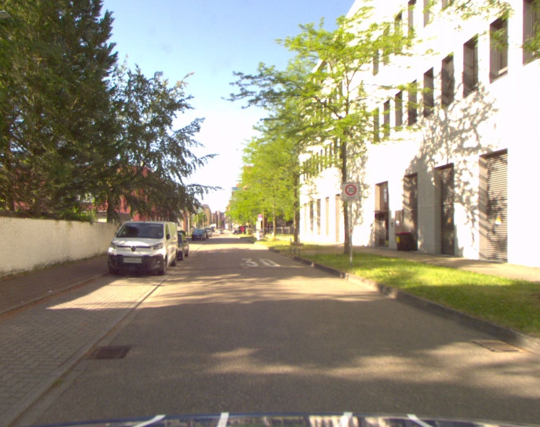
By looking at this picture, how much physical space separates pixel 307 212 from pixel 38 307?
38172mm

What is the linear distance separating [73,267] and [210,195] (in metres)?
11.4

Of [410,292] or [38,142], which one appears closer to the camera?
[410,292]

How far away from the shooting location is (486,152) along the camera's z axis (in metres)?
15.5

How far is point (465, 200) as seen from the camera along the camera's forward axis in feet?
54.7

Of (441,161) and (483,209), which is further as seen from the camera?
(441,161)

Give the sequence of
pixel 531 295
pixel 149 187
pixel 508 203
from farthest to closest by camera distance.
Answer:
pixel 149 187
pixel 508 203
pixel 531 295

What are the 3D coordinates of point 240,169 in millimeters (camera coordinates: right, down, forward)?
(-3623, -4829, 40377)

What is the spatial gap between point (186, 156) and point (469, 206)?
1634 cm

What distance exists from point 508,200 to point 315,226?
26.5 meters

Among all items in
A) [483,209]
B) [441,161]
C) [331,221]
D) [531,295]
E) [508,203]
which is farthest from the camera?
[331,221]

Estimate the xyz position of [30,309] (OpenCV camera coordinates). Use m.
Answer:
(-4.79, 1.91, 6.63)

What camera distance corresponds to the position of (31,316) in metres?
6.30

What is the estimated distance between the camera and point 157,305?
782 cm

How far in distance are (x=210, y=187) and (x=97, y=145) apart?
10.6 metres

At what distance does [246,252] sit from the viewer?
81.7ft

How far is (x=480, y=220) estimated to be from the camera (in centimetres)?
1581

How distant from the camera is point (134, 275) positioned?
12628mm

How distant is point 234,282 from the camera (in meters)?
10.9

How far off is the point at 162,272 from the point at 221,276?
7.04ft

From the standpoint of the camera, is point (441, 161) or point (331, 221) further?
point (331, 221)

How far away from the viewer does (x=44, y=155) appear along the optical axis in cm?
1359

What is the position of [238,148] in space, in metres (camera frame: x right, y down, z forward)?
(-4.53, -8.46, 48.40)
